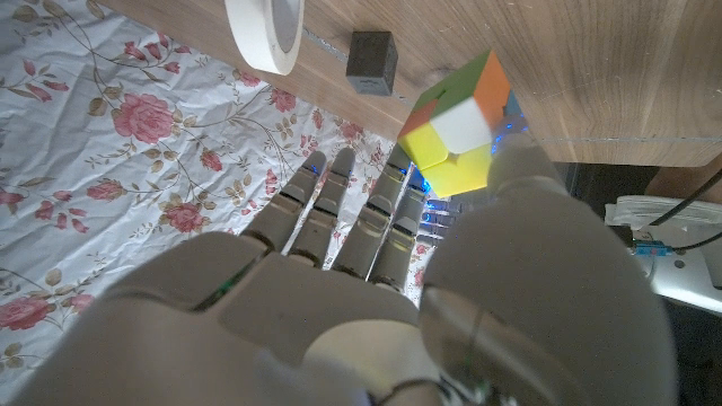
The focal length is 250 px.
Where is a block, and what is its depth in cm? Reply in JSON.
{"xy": [420, 141], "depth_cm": 13.5}
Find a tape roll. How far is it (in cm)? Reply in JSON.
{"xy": [266, 20], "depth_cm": 16.8}
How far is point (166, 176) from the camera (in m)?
0.483
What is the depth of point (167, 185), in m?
0.486
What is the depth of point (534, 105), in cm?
42.8
